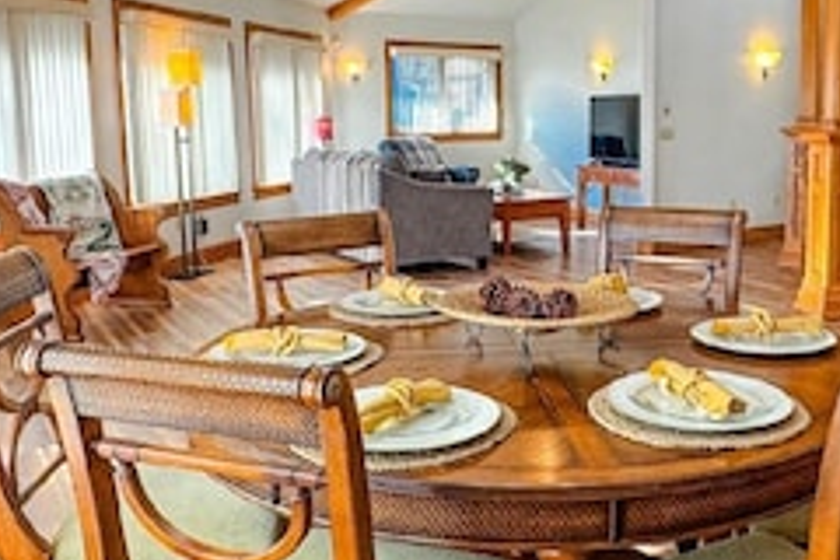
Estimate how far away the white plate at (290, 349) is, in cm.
170.8
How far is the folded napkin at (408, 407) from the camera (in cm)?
139.6
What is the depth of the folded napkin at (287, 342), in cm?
174.0
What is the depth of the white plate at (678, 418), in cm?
146.7
